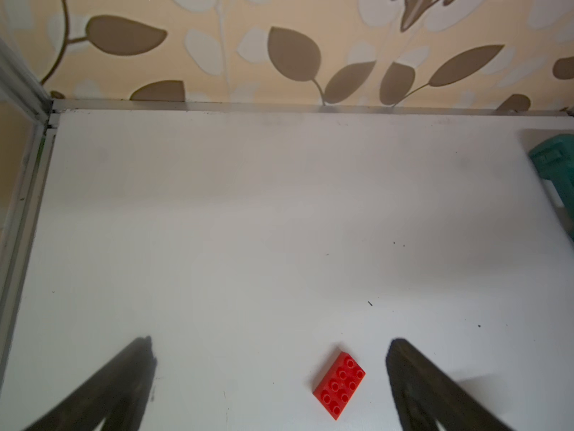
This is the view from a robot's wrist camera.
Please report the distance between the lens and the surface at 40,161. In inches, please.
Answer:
~14.0 in
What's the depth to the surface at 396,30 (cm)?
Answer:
~39.1 cm
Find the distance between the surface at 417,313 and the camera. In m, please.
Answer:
~0.375 m
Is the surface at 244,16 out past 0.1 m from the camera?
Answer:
yes
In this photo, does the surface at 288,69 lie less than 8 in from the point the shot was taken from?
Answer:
no
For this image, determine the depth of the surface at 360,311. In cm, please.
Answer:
~35.8 cm
